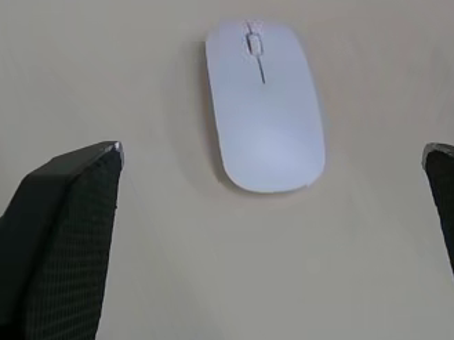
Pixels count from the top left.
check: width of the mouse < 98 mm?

yes

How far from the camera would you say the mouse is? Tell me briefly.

279 mm or so.

